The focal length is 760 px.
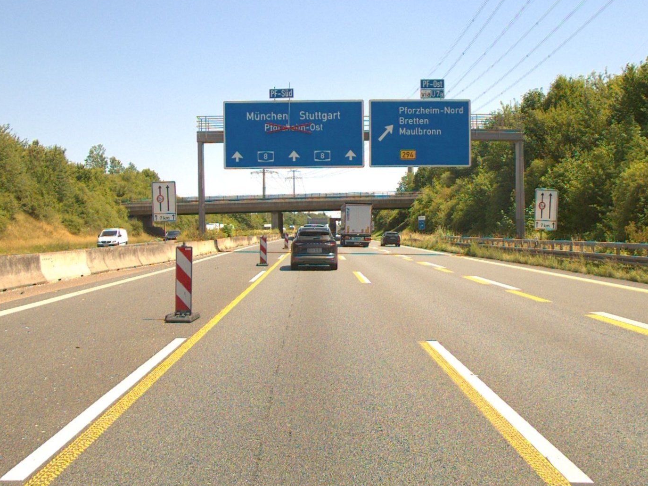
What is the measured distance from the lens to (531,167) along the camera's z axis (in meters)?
58.7

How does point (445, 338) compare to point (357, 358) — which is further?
point (445, 338)

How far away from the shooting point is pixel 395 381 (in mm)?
7894

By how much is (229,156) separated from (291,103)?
5.37 m

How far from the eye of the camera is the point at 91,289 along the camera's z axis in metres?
19.6

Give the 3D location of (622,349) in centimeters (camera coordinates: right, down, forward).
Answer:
(402, 136, 1026)

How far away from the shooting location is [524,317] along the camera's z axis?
14164mm

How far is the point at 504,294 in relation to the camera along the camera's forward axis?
63.1 feet

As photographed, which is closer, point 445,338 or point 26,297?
point 445,338

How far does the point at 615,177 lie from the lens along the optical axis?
41.1m

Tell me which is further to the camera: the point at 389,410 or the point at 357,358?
the point at 357,358

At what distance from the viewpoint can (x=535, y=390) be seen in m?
7.49

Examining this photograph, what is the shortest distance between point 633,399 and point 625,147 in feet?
129

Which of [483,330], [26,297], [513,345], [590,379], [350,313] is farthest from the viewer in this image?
[26,297]

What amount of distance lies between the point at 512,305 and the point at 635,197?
2114 centimetres

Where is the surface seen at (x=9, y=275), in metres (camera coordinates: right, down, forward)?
(-7.81, 0.78, 18.95)

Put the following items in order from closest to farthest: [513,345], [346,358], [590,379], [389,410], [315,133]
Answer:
[389,410] → [590,379] → [346,358] → [513,345] → [315,133]

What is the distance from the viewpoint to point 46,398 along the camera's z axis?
7.03 metres

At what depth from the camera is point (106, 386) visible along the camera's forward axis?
24.5ft

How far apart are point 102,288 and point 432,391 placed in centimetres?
1411

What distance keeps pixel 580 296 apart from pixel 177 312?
10674 millimetres

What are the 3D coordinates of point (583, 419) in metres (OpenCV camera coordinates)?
(2.12, 1.37, 6.23)

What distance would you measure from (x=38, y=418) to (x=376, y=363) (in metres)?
3.87
